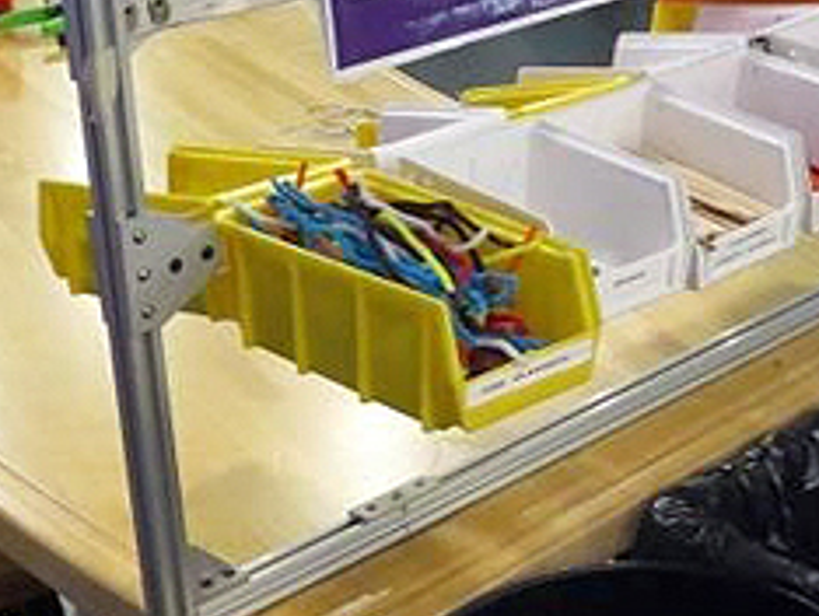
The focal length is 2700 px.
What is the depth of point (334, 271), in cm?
214.3
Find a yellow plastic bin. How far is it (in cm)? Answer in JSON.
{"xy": [369, 306], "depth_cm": 213.8}
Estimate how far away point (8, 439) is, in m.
2.567
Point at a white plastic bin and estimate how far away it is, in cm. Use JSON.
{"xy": [572, 201], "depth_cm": 242.6}
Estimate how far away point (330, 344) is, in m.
2.183
